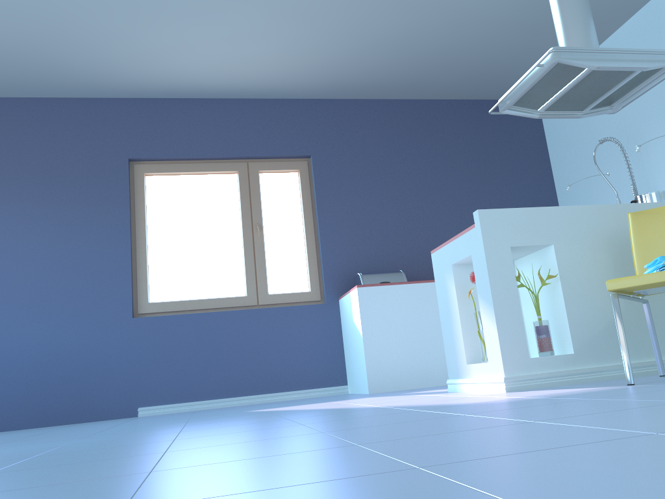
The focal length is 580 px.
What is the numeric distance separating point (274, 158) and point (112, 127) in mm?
1305

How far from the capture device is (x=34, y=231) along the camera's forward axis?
14.0 feet

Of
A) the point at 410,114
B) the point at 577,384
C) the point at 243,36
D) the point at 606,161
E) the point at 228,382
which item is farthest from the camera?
the point at 410,114

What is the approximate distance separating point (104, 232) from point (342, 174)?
1.95m

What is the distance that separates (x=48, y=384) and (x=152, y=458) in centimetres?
325

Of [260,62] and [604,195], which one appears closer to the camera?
[260,62]

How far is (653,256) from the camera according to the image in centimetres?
237

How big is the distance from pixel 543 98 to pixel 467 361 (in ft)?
5.31

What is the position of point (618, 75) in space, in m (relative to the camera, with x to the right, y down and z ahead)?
(1.54, -0.94, 3.11)

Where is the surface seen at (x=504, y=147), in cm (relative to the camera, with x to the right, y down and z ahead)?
(158, -93, 528)

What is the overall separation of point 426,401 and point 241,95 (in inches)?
130

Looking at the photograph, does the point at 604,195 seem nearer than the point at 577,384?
No

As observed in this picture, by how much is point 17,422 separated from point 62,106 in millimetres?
2387

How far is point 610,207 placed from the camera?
8.96 ft

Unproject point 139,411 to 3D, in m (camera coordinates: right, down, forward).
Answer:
(-1.38, 1.16, 4.13)

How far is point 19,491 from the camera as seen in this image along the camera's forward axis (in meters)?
0.97

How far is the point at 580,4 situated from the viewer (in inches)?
129

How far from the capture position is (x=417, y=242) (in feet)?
16.0

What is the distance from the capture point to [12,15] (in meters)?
3.55

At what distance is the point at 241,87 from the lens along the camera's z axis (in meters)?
4.68

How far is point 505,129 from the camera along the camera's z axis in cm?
532

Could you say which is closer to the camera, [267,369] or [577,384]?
[577,384]

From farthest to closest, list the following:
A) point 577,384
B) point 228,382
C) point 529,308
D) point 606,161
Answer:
point 606,161, point 228,382, point 529,308, point 577,384
